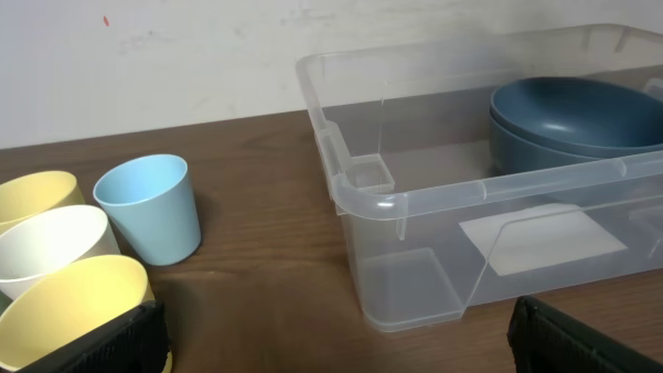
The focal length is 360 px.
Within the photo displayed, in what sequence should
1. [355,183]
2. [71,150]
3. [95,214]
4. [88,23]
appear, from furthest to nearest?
[71,150], [88,23], [95,214], [355,183]

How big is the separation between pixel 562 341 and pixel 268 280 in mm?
272

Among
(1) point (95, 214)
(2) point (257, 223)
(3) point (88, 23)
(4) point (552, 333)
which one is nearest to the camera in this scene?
(4) point (552, 333)

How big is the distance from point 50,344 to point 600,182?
0.34 m

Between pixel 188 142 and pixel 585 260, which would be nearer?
pixel 585 260

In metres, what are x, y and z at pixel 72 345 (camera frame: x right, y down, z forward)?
(-0.050, 0.031, 0.068)

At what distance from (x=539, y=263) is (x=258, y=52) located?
470 millimetres

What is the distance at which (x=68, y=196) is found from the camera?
294 millimetres

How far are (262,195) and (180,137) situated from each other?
0.22m

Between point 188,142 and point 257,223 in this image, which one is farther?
point 188,142

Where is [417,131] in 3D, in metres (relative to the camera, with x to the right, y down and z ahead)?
(0.108, -0.069, 0.453)

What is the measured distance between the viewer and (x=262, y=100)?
1.932 feet

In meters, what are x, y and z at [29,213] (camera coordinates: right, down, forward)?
(-0.272, 0.024, 0.318)

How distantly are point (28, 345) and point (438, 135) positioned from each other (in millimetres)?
435

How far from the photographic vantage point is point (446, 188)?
185 millimetres

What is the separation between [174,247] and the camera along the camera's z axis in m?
0.32

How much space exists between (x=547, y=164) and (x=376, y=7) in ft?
1.15

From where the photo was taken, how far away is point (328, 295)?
0.981 ft

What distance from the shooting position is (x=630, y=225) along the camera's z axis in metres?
0.24

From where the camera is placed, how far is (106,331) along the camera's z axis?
7.3 centimetres

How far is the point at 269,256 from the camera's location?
339mm

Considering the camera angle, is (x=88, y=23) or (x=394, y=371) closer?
(x=394, y=371)

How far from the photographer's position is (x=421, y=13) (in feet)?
1.81
